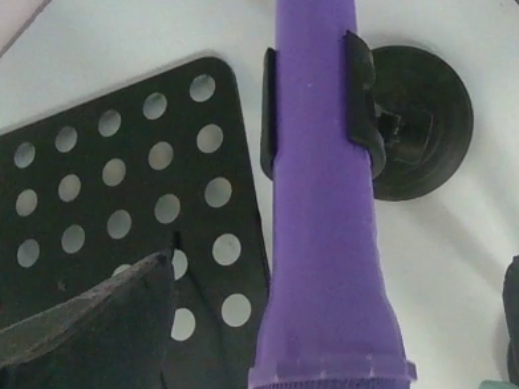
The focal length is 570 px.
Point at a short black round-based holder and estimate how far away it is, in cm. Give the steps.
Location: (424, 108)
Edges: (421, 50), (425, 194)
Span in the image = sqrt((425 - 421)^2 + (194 - 50)^2) = 144 px
Actual span ≈ 10.4 cm
Depth = focal length * actual span / span in the image = 570 * 10.4 / 144 = 41.2 cm
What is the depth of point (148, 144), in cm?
44.3
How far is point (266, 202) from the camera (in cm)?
41.3
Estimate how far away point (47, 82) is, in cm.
48.0
